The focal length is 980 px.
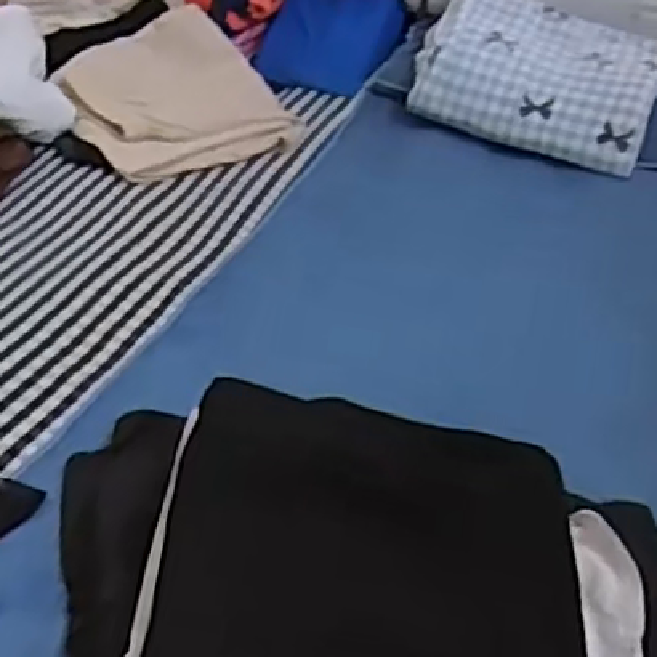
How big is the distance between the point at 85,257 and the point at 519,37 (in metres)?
0.83

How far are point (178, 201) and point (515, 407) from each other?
1.823ft

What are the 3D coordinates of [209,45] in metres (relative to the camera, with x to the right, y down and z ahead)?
(-0.194, -0.460, 1.572)

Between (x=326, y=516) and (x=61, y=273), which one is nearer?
(x=326, y=516)

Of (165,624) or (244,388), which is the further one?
(244,388)

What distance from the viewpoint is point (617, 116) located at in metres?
1.54

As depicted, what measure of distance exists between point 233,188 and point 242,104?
20.2 cm

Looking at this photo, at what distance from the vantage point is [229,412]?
32.99 inches

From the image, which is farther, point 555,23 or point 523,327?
point 555,23

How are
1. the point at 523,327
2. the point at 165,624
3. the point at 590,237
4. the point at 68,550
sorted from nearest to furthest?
the point at 165,624
the point at 68,550
the point at 523,327
the point at 590,237

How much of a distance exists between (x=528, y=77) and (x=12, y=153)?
808 millimetres

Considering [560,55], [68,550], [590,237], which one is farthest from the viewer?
[560,55]

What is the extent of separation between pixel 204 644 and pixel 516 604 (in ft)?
0.78

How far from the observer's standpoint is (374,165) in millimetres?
1462

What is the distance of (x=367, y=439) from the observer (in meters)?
0.83

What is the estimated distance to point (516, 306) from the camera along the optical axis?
1189 mm

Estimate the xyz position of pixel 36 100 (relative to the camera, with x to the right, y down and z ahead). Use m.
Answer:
(-0.433, -0.338, 1.421)

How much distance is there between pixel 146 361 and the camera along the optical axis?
40.79 inches

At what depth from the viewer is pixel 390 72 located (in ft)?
5.54

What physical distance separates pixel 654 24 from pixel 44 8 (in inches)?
40.24

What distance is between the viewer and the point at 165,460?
0.84 m

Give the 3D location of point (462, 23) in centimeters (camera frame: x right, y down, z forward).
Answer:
(22.1, -50.6, 162.0)

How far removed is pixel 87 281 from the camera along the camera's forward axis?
3.858ft
